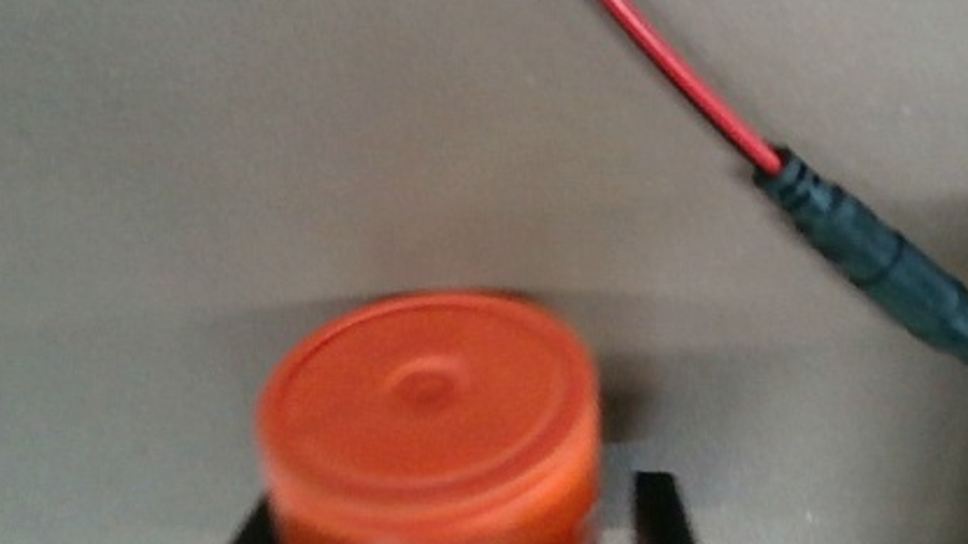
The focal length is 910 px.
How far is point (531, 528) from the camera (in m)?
0.12
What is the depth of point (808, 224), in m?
0.14
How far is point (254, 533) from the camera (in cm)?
13.6
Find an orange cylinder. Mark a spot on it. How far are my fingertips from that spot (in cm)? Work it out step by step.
Where the fingertips would meet: pixel (476, 520), depth: about 16.4 cm
Orange cylinder: pixel (429, 426), depth: about 12.1 cm
Ahead = object depth - fingertip depth = 12.1 - 16.4 = -4.3 cm
Right of the fingertips: about -0.4 cm
Down from the fingertips: about -2.9 cm
Straight-line distance = sqrt(ahead^2 + right^2 + down^2) = sqrt((-4.3)^2 + (-0.4)^2 + (-2.9)^2) = 5.2 cm
